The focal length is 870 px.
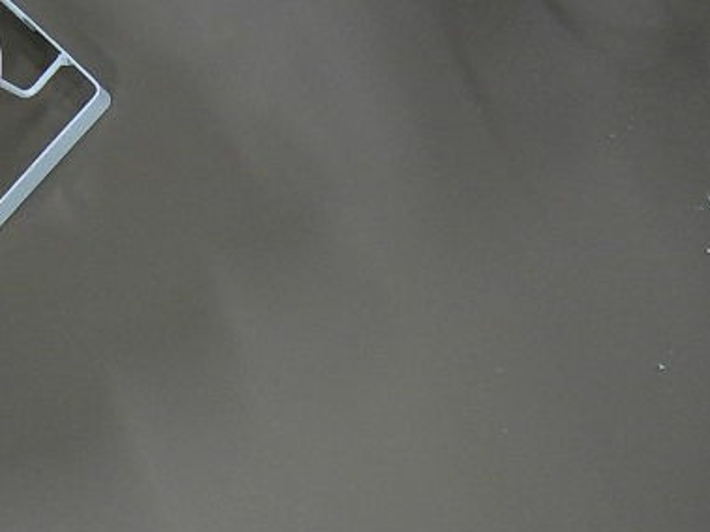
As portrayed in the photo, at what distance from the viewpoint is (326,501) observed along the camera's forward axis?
37.7cm

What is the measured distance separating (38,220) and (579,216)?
9.78 inches

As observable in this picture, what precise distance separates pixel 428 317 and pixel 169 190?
5.25 inches

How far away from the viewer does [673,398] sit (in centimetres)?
37.2

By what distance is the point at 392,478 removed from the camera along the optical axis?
0.376 meters

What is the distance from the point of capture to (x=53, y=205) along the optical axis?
408mm

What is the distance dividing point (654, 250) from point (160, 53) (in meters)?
0.241

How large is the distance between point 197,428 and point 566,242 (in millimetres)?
183

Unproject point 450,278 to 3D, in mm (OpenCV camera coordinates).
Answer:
(42, 6, 387)

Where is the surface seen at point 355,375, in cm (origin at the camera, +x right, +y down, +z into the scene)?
(0.0, 4.9, 38.4)

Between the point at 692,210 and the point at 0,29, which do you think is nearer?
the point at 692,210

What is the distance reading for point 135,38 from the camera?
41.7 centimetres

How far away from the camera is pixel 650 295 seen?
379 millimetres

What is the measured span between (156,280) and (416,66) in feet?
0.503

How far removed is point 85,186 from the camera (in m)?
0.409

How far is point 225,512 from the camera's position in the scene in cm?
38.0

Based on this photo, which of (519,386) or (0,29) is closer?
(519,386)

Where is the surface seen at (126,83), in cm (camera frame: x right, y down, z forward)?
(-10.8, -8.6, 41.4)

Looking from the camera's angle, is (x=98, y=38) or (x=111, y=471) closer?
(x=111, y=471)

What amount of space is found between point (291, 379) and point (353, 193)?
0.289 feet

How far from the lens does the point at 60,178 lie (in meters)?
0.410
